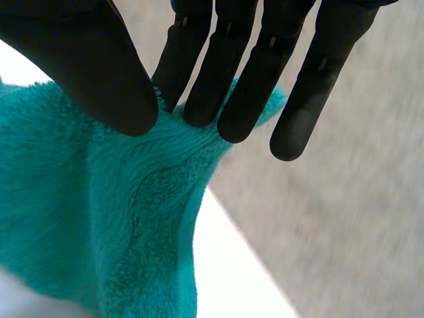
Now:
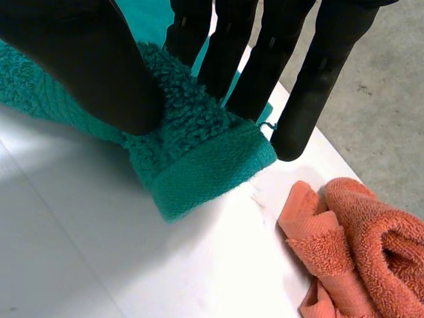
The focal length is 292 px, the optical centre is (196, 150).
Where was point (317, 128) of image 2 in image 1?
[260, 262]
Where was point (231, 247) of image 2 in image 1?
out of view
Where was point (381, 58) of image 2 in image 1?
[314, 206]
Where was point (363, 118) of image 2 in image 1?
[301, 259]
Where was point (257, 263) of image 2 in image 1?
out of view
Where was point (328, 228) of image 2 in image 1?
out of view
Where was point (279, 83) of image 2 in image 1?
[226, 215]
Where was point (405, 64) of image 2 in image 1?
[334, 215]
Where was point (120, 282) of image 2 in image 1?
out of view
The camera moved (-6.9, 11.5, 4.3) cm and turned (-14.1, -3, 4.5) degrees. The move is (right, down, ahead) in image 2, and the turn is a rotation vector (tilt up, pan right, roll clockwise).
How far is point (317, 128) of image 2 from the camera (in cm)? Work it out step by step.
In image 1: (260, 262)
Lens distortion: small
Without the rotation = (260, 262) rotated by (14.1, 3, -4.5) degrees = (278, 181)
Parallax in y = 181 - 128 = 53 px
Pixels from centre = 181 - 150 = 31 px
Depth = (focal length · move down - pixels from centre · move ahead) / parallax = (292 · 11.5 - 31 · 4.3) / 53 = (3358 - 133.3) / 53 = 3224.7 / 53 = 60.8 cm
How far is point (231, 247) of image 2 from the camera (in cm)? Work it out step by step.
In image 1: out of view, so can't triangulate
Estimated depth ≈ 20.5 cm
